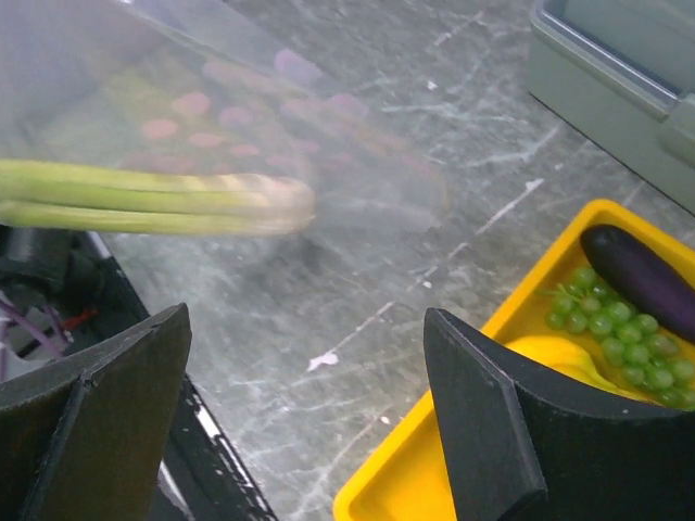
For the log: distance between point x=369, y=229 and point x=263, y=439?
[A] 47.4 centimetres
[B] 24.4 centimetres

[B]

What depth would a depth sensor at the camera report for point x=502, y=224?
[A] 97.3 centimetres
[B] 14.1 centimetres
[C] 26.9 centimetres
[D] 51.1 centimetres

[D]

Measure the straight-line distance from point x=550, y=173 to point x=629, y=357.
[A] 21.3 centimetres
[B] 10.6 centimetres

[A]

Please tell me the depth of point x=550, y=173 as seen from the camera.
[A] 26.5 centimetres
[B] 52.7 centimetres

[B]

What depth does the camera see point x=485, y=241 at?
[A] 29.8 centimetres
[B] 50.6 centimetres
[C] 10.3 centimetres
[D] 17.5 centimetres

[B]

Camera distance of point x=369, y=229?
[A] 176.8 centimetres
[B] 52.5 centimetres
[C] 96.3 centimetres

[B]

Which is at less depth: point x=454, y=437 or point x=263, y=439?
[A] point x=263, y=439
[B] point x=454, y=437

[B]

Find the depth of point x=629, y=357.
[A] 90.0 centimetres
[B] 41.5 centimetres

[B]

